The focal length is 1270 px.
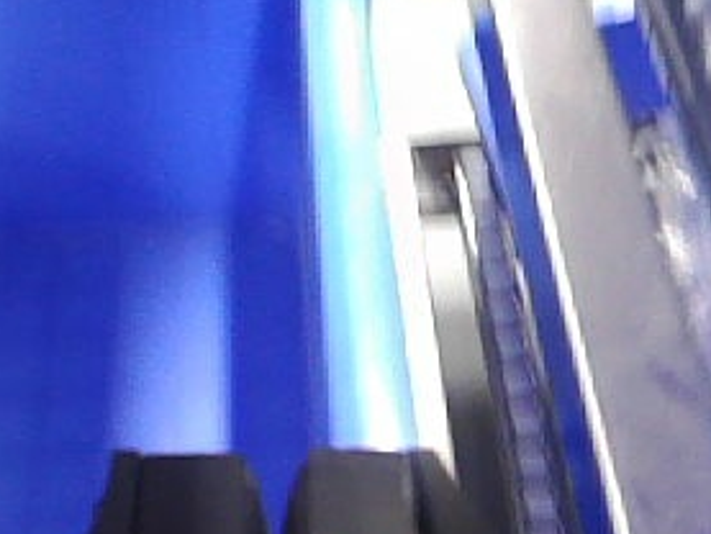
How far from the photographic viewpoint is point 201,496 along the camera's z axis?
107mm

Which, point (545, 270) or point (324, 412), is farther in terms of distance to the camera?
point (545, 270)

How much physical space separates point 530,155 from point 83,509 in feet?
0.673

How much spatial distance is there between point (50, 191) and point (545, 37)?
214mm

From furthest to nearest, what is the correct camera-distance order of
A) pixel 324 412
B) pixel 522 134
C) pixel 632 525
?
pixel 522 134
pixel 632 525
pixel 324 412

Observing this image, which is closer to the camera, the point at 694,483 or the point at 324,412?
the point at 324,412

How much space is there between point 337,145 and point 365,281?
0.042 metres

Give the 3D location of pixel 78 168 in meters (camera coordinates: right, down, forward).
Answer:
(-0.094, -0.034, 0.425)

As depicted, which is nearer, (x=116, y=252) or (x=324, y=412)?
(x=324, y=412)

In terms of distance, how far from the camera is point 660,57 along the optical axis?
0.543m

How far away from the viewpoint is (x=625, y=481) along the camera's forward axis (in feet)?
1.242

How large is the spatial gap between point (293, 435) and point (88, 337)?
0.253 feet

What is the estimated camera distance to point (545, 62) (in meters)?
0.511

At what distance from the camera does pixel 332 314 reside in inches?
9.61

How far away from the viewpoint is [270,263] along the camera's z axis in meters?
0.450

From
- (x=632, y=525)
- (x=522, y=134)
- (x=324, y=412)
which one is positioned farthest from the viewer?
(x=522, y=134)

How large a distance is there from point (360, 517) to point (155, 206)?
0.347m

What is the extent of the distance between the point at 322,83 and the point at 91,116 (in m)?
0.143

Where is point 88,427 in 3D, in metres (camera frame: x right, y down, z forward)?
(-0.085, 0.051, 0.404)

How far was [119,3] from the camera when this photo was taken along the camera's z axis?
37.4 centimetres

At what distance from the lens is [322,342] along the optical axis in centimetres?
25.2

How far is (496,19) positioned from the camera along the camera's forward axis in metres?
0.527

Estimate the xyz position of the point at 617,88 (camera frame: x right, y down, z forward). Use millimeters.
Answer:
(105, -72, 516)
